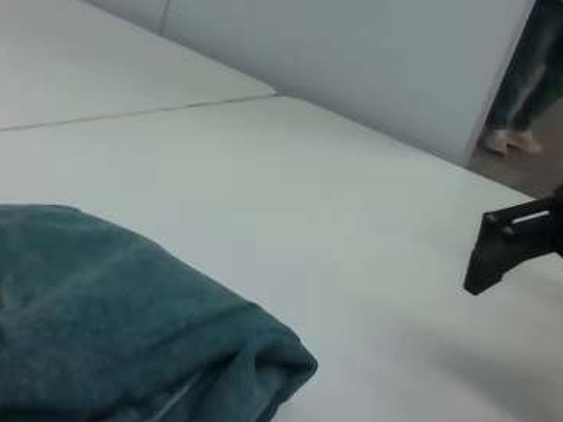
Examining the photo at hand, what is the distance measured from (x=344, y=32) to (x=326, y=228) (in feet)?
1.242

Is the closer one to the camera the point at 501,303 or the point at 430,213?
the point at 501,303

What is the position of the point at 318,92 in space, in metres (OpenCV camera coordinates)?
(0.039, -0.126, 1.013)

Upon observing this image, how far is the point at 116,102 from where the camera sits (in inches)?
31.03

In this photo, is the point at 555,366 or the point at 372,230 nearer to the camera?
the point at 555,366

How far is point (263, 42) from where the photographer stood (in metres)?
1.032

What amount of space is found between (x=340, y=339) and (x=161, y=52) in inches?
22.64

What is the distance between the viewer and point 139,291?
38.3 centimetres

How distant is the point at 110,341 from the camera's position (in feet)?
1.141

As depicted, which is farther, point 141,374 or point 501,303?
point 501,303

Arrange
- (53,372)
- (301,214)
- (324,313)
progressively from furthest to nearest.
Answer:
(301,214)
(324,313)
(53,372)

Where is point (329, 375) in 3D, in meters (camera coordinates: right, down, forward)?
(0.023, 0.080, 0.472)

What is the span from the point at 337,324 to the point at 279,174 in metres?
0.234

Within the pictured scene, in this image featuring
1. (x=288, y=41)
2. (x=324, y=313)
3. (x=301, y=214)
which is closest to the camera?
(x=324, y=313)

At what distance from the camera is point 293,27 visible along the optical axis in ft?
3.319

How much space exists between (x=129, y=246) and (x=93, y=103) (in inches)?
14.36

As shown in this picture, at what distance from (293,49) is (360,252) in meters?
0.427

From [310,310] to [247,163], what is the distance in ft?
0.757

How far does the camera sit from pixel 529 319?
622mm

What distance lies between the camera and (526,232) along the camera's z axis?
1.577 feet

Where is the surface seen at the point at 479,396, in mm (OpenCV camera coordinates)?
(100, 94, 504)

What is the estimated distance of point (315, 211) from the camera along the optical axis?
68.7 cm

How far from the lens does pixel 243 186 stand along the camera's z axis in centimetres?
69.0
